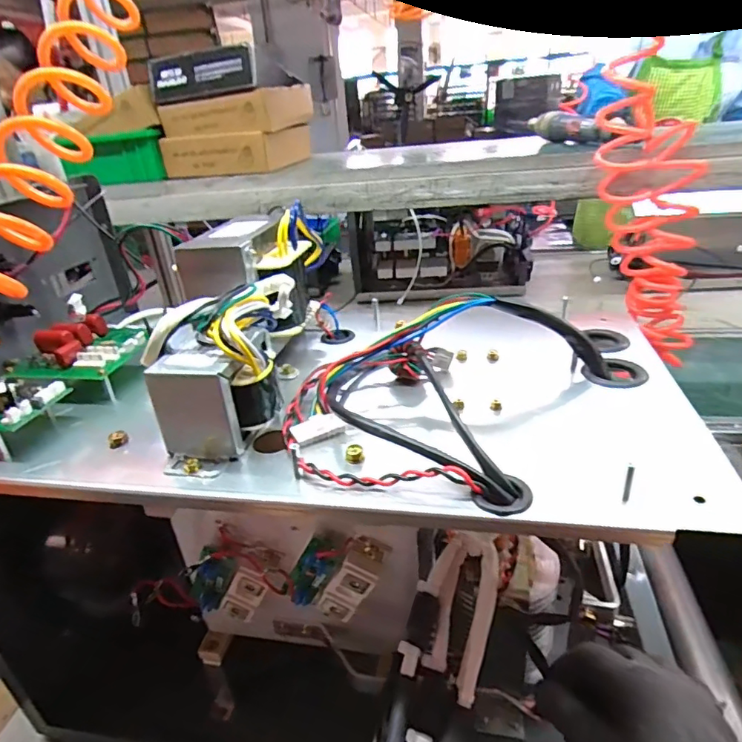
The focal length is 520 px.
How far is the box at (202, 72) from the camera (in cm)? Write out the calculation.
Edges: (149, 83), (254, 63)
True span: about 14.5 cm
Apparent span = sqrt((254 - 149)^2 + (83 - 63)^2) = 107 px
Depth = focal length * true span / apparent span = 520 * 14.5 / 107 = 70.5 cm
